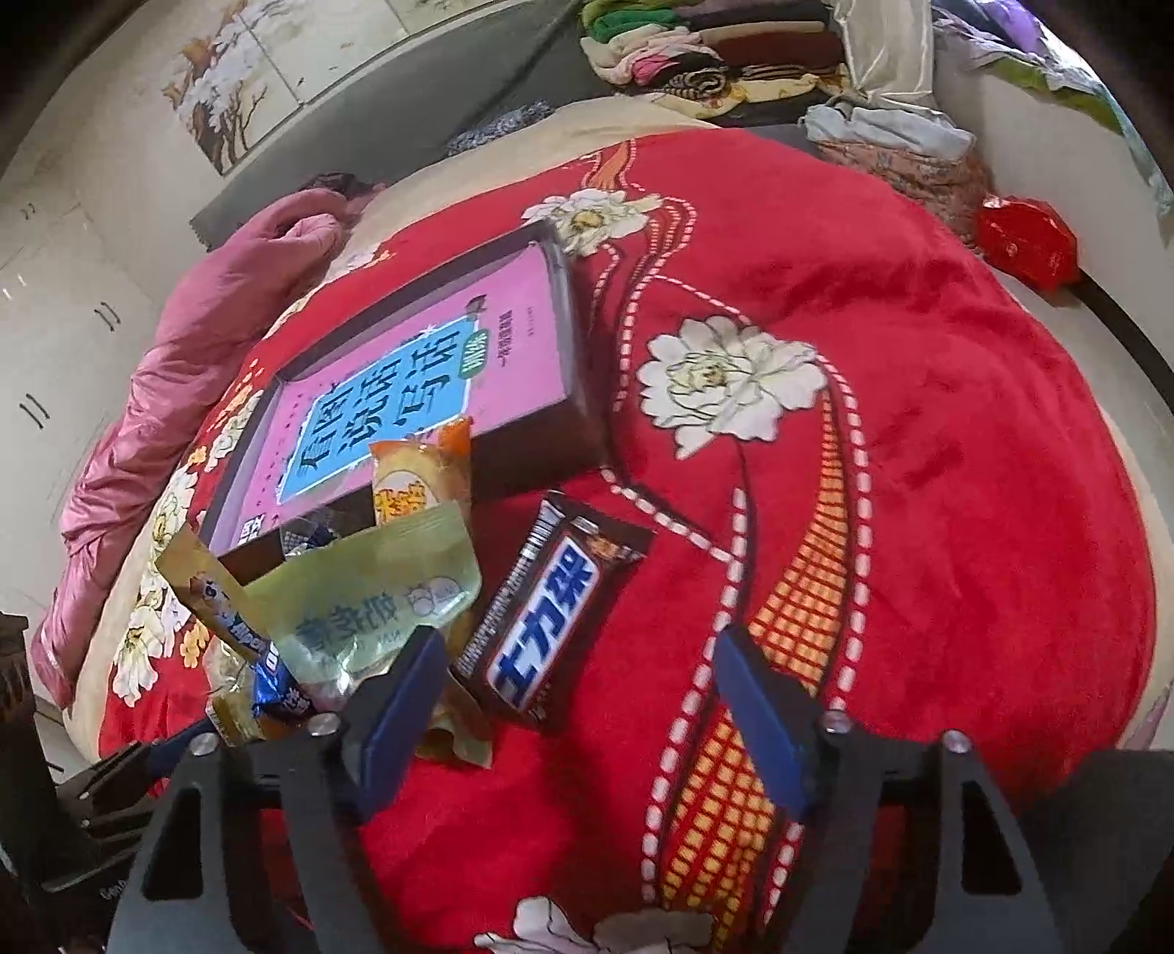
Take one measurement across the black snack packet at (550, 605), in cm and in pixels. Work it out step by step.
Real span: about 7.7 cm
Edges: (497, 713), (597, 511)
Apparent span = sqrt((597 - 497)^2 + (713 - 511)^2) = 225 px
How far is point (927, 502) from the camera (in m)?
0.123
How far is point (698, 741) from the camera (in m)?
0.114
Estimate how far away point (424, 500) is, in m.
0.144
